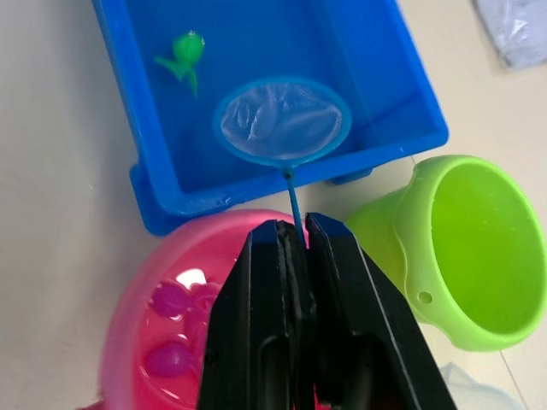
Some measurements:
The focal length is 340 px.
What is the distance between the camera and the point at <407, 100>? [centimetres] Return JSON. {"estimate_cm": 26.5}
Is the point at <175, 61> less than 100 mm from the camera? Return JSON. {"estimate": false}
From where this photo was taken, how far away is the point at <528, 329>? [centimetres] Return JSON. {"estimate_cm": 19.5}
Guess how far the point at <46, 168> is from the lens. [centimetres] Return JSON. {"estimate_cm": 20.2}
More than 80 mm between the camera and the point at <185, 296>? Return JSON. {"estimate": true}
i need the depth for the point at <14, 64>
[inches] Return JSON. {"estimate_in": 8.2}
